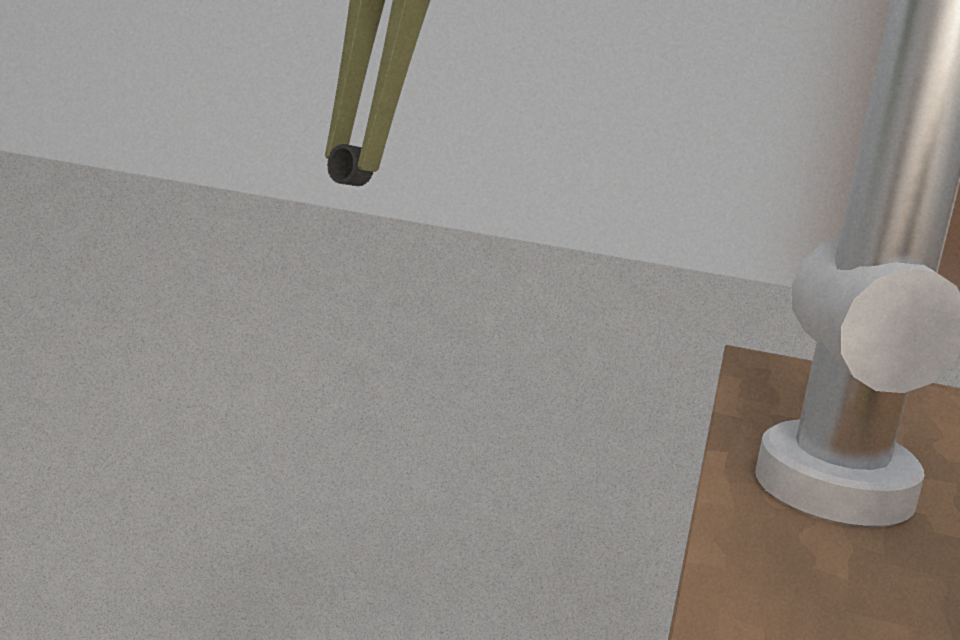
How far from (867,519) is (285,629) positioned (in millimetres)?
1467

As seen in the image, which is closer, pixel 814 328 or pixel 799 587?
pixel 799 587

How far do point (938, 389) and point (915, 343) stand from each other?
37.2cm

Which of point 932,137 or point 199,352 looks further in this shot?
point 199,352

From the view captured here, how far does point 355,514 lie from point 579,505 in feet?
1.74

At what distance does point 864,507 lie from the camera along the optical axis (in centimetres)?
78.2

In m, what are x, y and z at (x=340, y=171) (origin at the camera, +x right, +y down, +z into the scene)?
(-0.091, -0.097, 0.741)

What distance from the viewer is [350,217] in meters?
5.07

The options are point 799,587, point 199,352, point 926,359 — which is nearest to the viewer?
point 799,587

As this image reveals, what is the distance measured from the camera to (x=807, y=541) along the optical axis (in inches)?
30.04

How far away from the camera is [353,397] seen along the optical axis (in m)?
3.10

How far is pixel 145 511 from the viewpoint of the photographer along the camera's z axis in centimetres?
239.2

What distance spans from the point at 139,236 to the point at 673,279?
7.024 feet

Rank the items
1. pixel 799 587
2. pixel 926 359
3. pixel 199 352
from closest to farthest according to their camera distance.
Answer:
pixel 799 587
pixel 926 359
pixel 199 352

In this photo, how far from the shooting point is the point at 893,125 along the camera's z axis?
736 millimetres

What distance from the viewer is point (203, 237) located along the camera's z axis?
4.48 meters

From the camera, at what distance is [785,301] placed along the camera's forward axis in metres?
4.54

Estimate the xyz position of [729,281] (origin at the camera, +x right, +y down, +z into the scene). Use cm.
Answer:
(104.3, -16.1, 473.9)

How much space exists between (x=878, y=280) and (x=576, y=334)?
3.10 m

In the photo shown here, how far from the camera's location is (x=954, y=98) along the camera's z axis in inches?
28.34

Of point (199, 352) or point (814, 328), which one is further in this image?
point (199, 352)

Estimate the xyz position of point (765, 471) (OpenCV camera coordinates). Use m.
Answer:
(0.208, 0.110, 0.826)

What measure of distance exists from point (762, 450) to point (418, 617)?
4.633 feet
